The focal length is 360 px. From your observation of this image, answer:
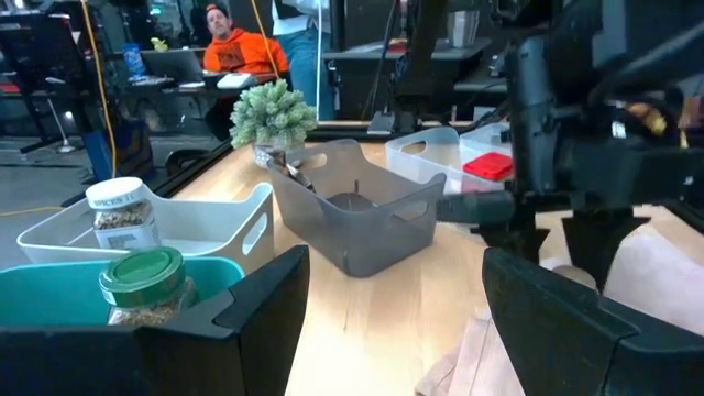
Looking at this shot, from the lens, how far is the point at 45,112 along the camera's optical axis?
3.516m

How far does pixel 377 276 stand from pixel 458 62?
0.807m

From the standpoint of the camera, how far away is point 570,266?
283 mm

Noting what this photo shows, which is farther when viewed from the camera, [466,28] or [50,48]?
[50,48]

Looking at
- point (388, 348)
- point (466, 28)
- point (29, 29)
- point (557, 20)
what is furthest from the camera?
point (29, 29)

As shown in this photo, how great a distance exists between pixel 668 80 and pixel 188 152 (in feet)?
2.173

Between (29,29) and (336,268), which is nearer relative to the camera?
(336,268)

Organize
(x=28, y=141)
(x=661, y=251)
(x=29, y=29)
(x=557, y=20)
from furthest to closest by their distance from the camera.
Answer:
(x=28, y=141), (x=29, y=29), (x=661, y=251), (x=557, y=20)

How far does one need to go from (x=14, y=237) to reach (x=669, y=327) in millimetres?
2974

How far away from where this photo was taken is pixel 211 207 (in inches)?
16.15

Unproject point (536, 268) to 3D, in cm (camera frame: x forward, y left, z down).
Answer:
(8.8, -4.5, 1.7)

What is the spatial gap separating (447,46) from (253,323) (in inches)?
45.50

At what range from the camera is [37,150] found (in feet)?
12.008

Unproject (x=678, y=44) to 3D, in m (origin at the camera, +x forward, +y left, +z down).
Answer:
(0.170, -0.155, -0.076)

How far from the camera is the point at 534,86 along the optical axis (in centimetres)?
23.9

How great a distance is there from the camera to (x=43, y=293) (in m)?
0.270

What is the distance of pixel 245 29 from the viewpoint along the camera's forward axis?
7.780 feet

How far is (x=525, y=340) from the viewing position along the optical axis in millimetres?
83

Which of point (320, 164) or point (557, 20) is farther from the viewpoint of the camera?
point (320, 164)

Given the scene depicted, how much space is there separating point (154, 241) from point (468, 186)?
332 mm

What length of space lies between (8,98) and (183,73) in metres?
1.148

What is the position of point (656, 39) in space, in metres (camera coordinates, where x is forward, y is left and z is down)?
(0.173, -0.148, -0.080)

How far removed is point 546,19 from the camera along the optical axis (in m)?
0.244
